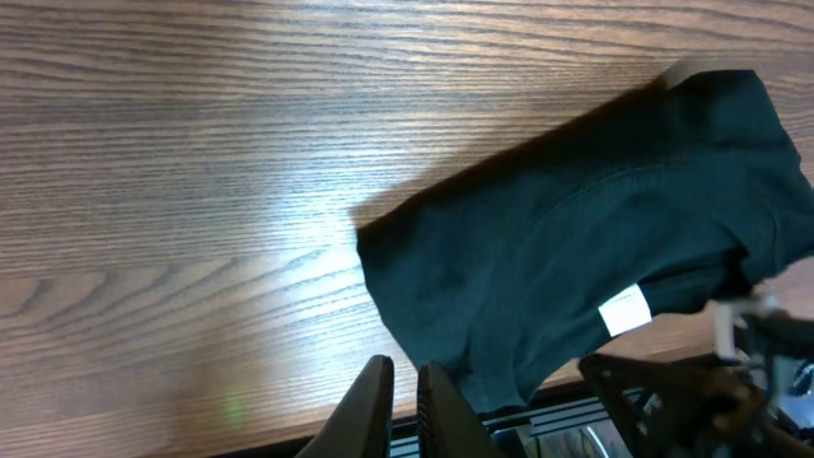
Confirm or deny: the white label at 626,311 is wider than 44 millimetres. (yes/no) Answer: No
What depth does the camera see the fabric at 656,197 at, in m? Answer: 0.209 metres
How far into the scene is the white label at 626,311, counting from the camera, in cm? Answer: 24.0 centimetres
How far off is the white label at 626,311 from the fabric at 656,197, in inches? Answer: 2.8 inches
